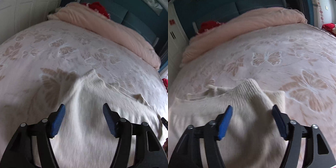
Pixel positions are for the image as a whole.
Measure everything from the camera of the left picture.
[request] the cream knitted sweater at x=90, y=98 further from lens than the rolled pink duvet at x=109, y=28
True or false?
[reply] false
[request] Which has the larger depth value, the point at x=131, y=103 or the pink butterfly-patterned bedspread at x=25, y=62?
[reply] point at x=131, y=103
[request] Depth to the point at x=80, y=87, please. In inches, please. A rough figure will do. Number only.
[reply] 8
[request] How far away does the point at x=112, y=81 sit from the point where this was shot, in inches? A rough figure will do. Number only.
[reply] 11
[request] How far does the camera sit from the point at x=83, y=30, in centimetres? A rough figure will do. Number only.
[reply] 54
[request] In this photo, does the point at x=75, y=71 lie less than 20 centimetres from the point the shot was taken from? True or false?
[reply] false
